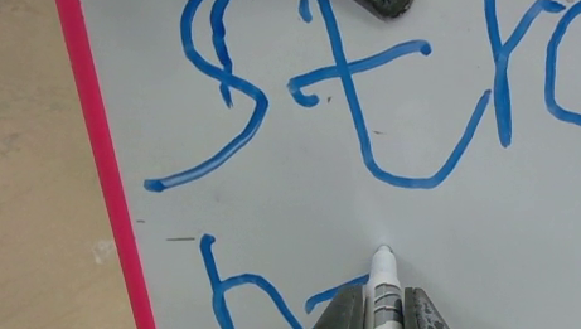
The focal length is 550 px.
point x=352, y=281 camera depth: 7 in
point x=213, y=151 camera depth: 7 in
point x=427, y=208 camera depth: 7 in
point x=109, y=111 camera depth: 7 in
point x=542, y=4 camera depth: 6 in
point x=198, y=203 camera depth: 7 in
